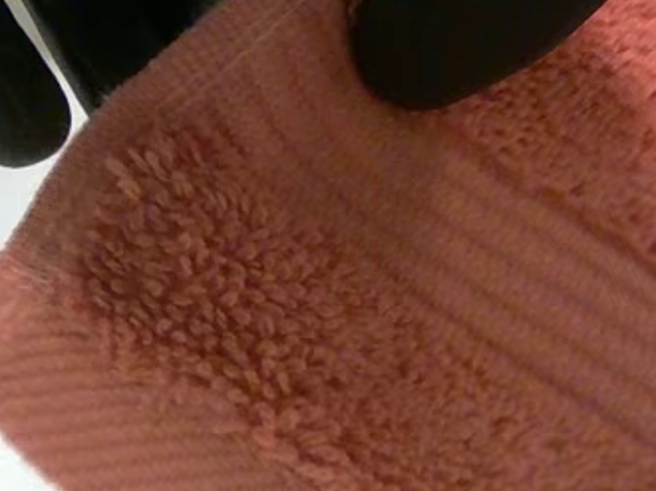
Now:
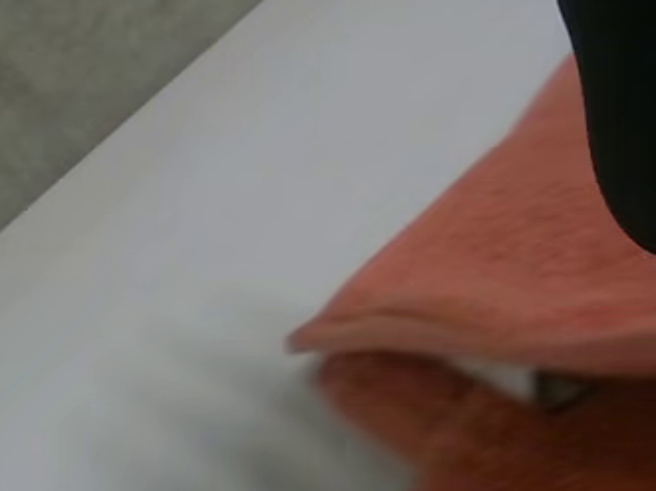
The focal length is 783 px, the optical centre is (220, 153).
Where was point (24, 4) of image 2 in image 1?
out of view
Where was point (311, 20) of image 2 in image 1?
out of view
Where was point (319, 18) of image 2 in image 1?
out of view
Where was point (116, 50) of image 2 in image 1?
out of view
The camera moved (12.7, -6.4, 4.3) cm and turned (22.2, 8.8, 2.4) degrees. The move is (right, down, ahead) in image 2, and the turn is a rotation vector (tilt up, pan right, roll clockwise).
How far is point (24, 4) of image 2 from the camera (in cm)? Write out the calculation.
In image 1: out of view, so can't triangulate
Estimated depth ≈ 66.7 cm
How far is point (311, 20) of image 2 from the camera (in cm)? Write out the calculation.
In image 1: out of view, so can't triangulate
Estimated depth ≈ 64.3 cm
